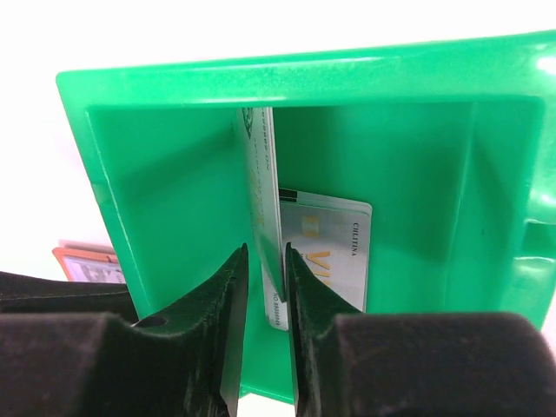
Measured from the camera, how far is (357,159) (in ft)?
0.485

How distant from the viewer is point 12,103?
0.216 meters

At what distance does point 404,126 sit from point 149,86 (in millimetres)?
98

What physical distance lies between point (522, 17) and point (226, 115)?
108 mm

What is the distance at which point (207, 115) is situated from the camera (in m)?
0.130

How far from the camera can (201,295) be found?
94mm

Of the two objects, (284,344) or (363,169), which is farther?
(284,344)

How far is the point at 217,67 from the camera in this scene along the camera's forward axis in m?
0.071

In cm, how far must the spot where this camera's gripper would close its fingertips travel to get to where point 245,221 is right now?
2.5

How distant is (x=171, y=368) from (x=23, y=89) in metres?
0.232

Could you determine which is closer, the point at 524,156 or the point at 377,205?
the point at 524,156

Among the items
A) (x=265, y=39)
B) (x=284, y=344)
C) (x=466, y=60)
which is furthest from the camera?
(x=284, y=344)

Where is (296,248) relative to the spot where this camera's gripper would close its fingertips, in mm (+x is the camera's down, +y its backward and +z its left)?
(0, -25, -14)

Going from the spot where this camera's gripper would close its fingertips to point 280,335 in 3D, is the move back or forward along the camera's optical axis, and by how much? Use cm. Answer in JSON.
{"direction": "forward", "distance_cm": 5.3}

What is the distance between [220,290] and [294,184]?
79mm

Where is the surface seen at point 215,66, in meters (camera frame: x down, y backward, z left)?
(-0.030, -0.071, 0.014)

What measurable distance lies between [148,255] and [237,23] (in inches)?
4.03

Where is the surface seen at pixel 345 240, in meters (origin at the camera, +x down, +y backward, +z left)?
(0.014, -0.162, -0.031)

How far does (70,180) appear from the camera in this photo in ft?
0.742

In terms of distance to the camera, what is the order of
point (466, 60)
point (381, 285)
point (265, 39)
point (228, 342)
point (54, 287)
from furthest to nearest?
point (381, 285)
point (265, 39)
point (54, 287)
point (228, 342)
point (466, 60)

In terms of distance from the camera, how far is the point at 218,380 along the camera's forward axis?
0.083 meters

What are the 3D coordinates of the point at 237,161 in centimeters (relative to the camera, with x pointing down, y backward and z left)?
(-2.2, -15.3, 1.9)

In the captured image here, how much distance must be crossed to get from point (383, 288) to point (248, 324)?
0.254 ft

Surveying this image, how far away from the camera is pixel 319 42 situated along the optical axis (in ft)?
0.442

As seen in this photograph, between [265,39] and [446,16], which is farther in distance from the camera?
[265,39]

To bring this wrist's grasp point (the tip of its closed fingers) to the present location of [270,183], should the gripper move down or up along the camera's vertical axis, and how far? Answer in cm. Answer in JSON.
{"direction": "up", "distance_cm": 3.0}

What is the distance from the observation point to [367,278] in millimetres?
171
